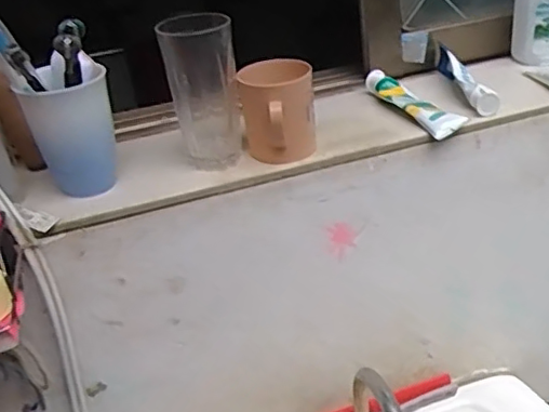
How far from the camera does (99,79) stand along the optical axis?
2.080 ft

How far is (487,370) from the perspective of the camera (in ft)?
3.009

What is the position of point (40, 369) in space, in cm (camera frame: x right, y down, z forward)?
(-23.0, 16.1, 65.2)

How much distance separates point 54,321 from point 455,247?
0.480 m

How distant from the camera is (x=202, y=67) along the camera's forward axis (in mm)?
672

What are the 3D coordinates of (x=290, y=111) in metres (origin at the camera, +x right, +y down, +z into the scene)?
(0.017, -0.098, 0.662)

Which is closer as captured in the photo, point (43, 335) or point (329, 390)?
point (43, 335)

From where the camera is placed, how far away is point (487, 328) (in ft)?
2.900

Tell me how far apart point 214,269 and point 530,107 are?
42.9cm

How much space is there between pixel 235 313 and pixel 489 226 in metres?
0.346

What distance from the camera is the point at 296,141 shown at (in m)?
0.688

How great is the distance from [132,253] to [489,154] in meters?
0.436

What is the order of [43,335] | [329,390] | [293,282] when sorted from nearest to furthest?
[43,335]
[293,282]
[329,390]

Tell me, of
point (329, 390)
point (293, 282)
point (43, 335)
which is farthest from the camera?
point (329, 390)

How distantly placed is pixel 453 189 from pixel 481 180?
0.132ft

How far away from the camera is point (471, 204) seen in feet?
2.582

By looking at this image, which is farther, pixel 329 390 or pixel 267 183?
pixel 329 390

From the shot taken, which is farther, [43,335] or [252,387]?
[252,387]

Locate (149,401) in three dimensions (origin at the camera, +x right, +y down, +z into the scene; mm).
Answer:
(-142, 225, 749)

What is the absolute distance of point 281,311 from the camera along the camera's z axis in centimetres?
75.7

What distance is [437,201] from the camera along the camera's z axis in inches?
30.19

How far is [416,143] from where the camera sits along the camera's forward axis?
0.727 m

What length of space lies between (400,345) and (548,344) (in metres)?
0.267
